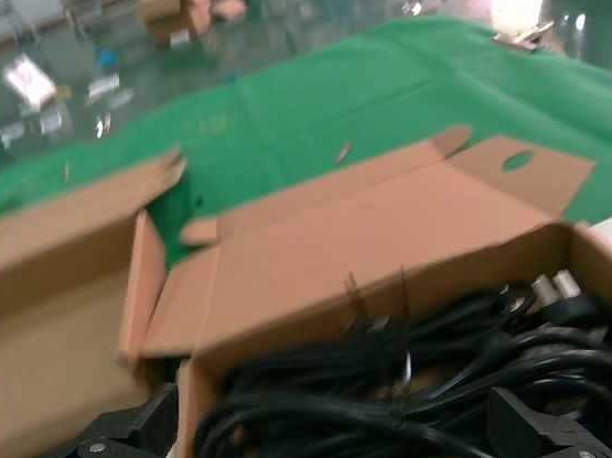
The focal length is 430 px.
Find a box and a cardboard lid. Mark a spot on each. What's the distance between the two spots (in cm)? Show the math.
Box: at (38, 294), depth ~ 42.4 cm
Cardboard lid: at (420, 204), depth ~ 34.5 cm
Gap across the image ~ 36.7 cm
Depth gap = 42.4 - 34.5 = 7.9 cm
Total distance = sqrt(gap across the image**2 + depth gap**2) = sqrt(36.7**2 + 7.9**2) = 37.5 cm
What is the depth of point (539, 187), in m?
0.291
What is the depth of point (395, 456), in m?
0.199
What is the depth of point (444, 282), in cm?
26.0
